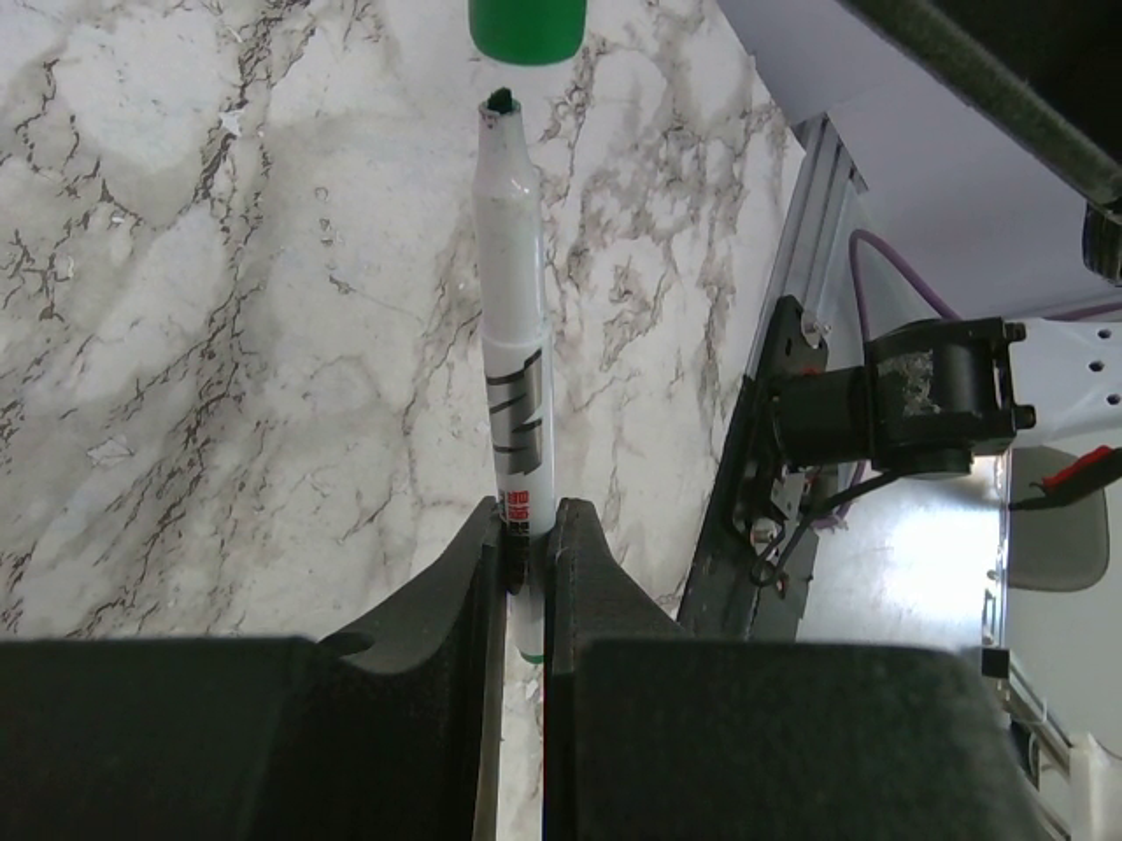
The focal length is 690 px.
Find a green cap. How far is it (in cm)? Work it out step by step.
Location: (512, 30)
Endpoints: (470, 32), (582, 32)
Span in pixels = 582 − 470 = 112 px
True span ≈ 1.1 cm
Distance = focal length × true span / span in pixels = 690 × 1.1 / 112 = 6.8 cm
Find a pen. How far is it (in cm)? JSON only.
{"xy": [509, 191], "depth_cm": 7.6}
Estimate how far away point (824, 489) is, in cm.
51.0
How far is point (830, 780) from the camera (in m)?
0.03
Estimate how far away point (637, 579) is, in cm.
36.3
